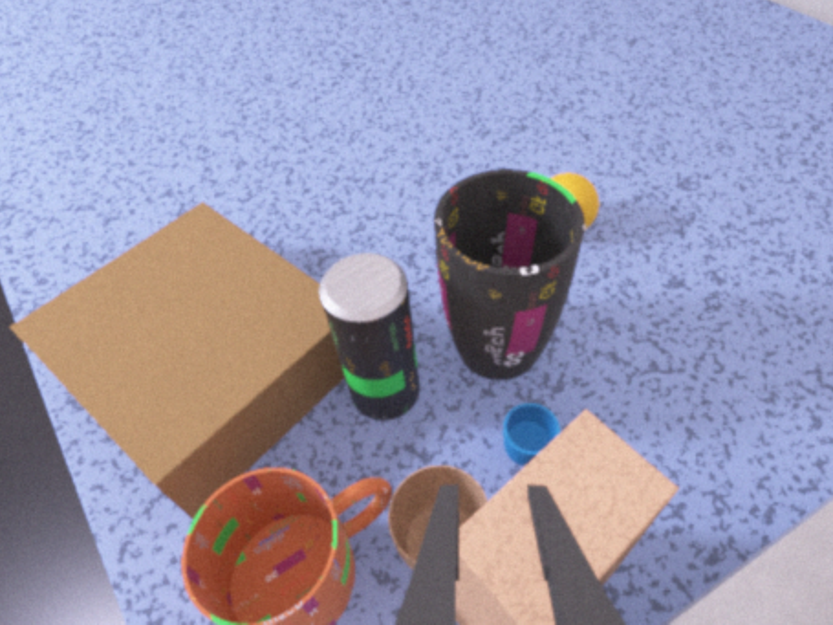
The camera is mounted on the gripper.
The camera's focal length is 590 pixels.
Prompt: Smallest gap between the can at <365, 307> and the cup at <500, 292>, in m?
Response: 0.025 meters.

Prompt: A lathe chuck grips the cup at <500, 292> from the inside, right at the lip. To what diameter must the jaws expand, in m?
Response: 0.085 meters.

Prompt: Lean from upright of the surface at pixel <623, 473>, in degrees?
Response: 90 deg.

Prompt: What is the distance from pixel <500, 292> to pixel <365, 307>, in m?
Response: 0.081 meters.

